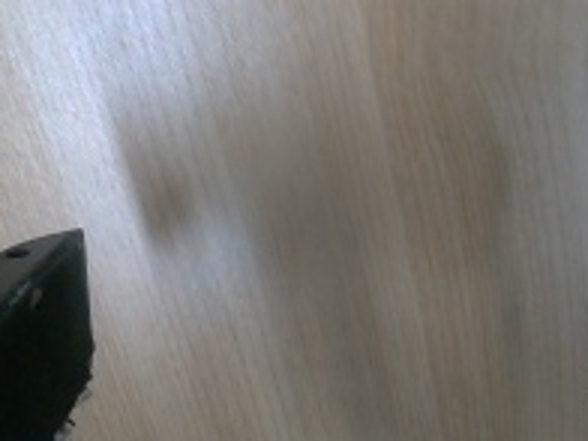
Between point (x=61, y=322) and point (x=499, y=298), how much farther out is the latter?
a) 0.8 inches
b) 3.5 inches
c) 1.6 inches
c)

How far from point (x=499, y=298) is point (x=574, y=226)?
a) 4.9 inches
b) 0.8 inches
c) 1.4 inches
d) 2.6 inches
b)

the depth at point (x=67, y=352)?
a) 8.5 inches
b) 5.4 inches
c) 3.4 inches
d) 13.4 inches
c)

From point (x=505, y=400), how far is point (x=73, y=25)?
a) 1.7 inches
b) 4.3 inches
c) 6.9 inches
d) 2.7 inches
b)

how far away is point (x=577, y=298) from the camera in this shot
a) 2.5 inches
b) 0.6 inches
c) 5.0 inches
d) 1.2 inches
c)

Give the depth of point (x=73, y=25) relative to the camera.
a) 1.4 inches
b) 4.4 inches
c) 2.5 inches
b)

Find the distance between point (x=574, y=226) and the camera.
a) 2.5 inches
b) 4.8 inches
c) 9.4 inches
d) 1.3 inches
b)

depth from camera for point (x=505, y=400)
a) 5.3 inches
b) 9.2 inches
a)

